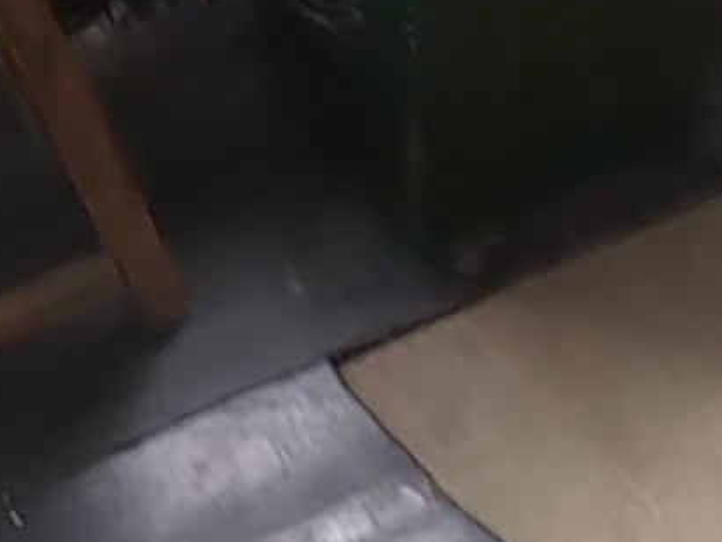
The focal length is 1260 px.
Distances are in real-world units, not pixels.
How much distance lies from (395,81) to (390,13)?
59 millimetres

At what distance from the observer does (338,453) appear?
3.274 ft

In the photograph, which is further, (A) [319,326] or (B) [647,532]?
(A) [319,326]

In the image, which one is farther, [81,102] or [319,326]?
[319,326]

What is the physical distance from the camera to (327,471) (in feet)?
3.235

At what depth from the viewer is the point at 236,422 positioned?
101.2 centimetres

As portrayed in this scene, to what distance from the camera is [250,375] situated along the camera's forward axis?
3.482ft

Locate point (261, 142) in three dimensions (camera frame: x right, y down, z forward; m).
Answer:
(-0.118, -0.153, 1.505)

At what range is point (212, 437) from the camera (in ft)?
3.297

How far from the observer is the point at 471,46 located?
1.004 metres

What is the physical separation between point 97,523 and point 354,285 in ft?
1.002

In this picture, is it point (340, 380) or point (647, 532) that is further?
point (340, 380)

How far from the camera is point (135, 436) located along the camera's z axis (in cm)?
101.5

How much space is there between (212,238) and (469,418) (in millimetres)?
287

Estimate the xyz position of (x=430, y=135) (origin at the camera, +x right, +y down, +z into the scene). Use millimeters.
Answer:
(58, -112, 1036)

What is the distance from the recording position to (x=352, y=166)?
114.1cm

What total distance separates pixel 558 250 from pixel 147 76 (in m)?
0.565

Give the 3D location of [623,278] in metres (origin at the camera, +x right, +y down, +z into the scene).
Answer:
(0.239, 0.007, 1.142)

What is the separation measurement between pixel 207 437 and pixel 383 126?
0.299 metres

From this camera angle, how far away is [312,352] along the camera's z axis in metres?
1.082

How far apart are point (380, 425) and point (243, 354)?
0.135 meters
